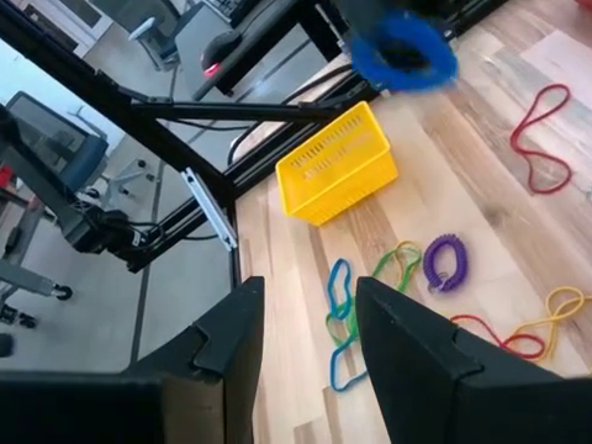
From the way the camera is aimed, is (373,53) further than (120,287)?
No

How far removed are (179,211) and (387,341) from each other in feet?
2.432

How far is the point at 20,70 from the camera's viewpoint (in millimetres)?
3703

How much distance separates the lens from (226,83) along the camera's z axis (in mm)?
934

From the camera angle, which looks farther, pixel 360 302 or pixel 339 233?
pixel 339 233

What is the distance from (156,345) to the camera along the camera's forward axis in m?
2.107

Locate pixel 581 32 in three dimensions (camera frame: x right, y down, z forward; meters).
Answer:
(0.308, -0.205, 0.451)

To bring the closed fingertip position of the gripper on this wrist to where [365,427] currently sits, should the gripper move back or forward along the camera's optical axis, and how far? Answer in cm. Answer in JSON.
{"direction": "forward", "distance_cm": 26.1}

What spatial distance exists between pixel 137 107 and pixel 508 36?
0.500 meters

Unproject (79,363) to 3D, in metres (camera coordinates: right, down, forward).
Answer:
(-1.410, 0.920, 2.509)

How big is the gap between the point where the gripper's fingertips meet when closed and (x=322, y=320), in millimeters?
367

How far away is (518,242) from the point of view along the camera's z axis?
37.5cm

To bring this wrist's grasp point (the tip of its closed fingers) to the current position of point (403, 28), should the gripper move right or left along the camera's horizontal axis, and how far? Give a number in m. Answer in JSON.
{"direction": "right", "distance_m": 0.048}

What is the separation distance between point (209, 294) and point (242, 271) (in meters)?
1.519

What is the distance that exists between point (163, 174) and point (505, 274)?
323.4 cm

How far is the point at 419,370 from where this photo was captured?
70 mm

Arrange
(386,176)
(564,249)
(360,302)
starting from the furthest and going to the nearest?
(386,176) → (564,249) → (360,302)

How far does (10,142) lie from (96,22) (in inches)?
197.69

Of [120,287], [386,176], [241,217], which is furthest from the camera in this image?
[120,287]

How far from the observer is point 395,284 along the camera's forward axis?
43.1 centimetres

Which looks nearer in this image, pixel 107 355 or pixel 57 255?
pixel 107 355

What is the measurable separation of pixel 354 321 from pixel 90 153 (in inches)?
128.50

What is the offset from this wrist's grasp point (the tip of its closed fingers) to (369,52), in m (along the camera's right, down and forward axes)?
(0.034, -0.107, 0.101)

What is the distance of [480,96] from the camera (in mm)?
491

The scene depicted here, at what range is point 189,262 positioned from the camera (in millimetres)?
2328

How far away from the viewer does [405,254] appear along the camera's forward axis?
0.443 meters

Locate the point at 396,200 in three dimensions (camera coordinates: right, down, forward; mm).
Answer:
(120, -26, 489)
